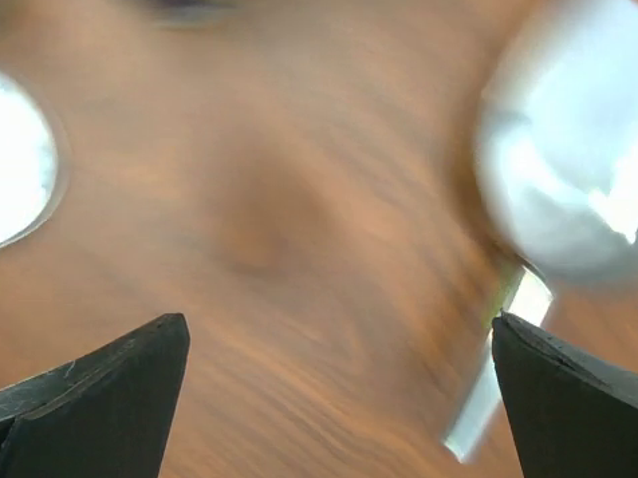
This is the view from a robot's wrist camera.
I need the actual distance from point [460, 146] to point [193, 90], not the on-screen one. roughly 135 millimetres
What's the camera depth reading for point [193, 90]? roughly 255 millimetres
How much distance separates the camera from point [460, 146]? roughly 272 millimetres
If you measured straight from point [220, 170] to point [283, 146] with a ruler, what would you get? roughly 33 millimetres
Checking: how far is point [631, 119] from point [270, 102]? roughly 193 millimetres
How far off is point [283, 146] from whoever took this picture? roughly 264 millimetres
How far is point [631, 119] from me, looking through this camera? roughly 278 millimetres
